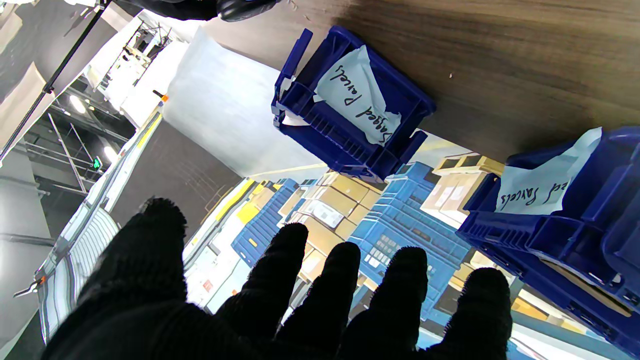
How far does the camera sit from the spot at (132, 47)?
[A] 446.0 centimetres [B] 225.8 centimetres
[A] 446.0 centimetres
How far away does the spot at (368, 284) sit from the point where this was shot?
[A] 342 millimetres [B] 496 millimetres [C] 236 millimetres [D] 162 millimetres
[B] 496 millimetres
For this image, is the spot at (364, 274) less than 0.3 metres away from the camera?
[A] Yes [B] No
[B] No
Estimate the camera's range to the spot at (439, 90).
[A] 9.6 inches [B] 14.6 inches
[B] 14.6 inches
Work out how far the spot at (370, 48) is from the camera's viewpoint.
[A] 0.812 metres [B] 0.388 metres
[B] 0.388 metres
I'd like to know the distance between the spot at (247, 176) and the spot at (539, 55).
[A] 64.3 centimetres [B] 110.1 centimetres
[A] 64.3 centimetres
